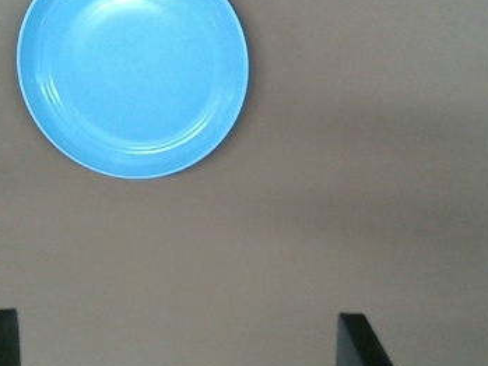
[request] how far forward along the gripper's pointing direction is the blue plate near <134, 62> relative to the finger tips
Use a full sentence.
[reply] The forward offset of the blue plate near <134, 62> from the gripper's fingertips along the approach axis is 331 millimetres.
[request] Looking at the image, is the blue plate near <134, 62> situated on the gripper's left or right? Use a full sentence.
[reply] For alignment with the blue plate near <134, 62>, the direction of travel is left.
